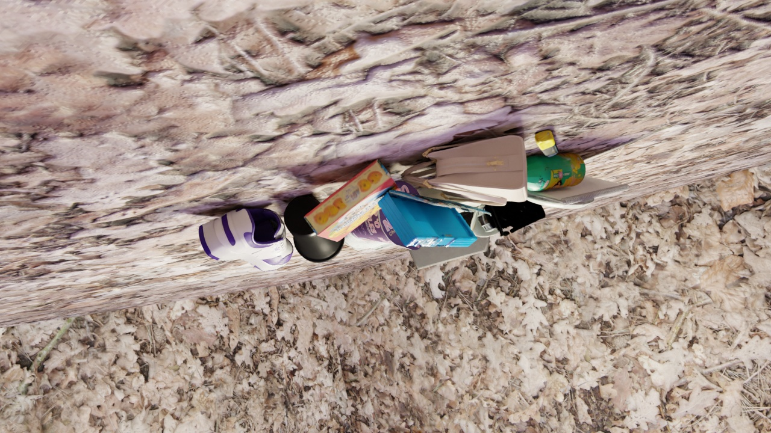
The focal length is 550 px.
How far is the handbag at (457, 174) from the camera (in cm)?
88.5
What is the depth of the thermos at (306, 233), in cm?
105.8
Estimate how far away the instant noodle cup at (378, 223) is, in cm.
106.9
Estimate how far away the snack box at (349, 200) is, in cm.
88.6
